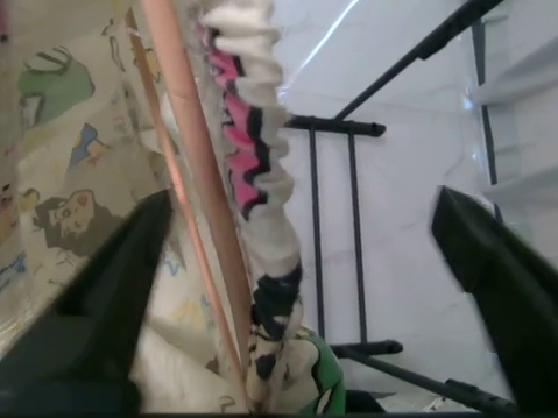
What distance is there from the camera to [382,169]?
51.76 inches

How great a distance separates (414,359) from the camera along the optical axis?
4.062ft

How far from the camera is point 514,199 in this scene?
135.5 centimetres

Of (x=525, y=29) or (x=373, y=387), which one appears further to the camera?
(x=525, y=29)

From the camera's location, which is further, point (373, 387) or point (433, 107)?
point (433, 107)

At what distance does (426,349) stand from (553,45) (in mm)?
1067

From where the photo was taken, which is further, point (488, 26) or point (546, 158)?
point (488, 26)

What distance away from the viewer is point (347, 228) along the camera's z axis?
4.043ft

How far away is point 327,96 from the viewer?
1.290 meters

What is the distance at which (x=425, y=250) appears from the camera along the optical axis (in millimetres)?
1319

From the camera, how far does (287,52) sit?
49.66 inches

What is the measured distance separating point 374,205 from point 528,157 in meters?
0.598

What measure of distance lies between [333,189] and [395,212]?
24.3 cm

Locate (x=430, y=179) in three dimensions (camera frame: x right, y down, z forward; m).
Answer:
(0.547, -0.105, 1.373)

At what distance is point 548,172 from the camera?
121.8cm

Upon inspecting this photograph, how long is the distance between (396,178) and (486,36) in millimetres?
746

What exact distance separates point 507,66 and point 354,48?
0.559 m

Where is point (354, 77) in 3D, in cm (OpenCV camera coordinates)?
(26.6, -46.6, 133.9)

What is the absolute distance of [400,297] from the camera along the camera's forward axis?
125.7cm

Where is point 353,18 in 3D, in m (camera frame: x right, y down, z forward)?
(0.271, -0.698, 1.376)

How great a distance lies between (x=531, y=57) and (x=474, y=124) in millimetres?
291
